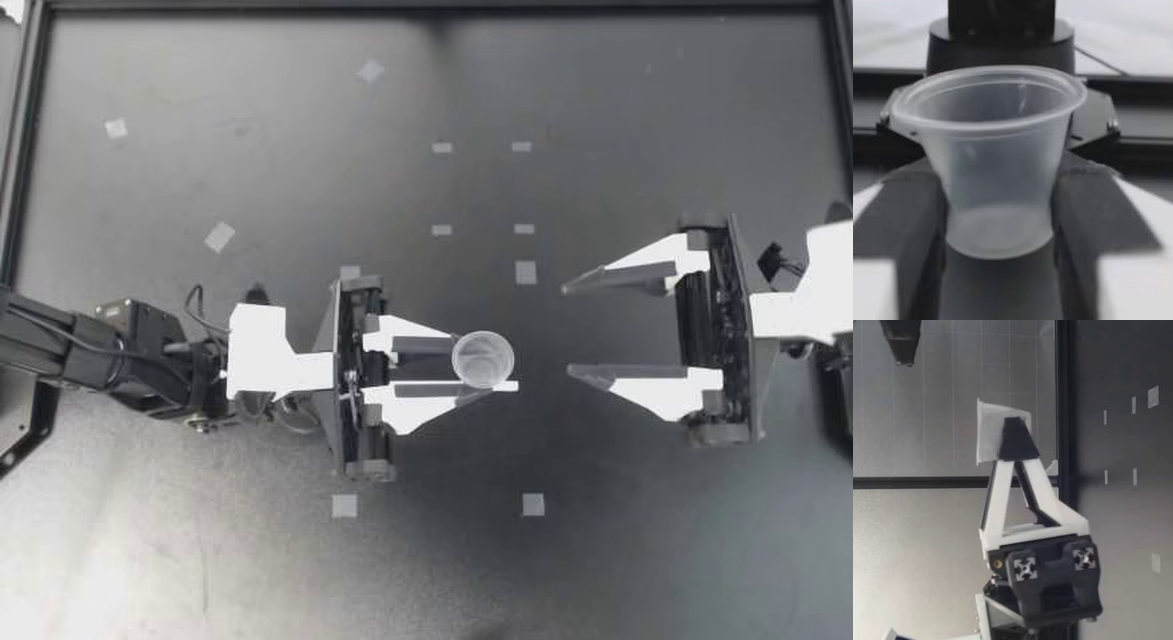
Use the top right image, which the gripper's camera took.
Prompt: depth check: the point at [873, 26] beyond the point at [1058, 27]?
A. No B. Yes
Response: B.

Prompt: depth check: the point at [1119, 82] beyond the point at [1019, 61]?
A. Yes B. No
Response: A.

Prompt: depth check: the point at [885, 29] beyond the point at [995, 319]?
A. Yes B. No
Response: A.

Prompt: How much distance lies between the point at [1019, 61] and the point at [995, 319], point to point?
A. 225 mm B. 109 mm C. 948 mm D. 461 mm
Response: A.

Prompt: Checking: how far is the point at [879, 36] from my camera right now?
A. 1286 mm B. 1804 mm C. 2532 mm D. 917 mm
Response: D.

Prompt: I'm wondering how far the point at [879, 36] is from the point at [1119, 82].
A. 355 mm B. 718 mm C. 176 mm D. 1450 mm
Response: A.

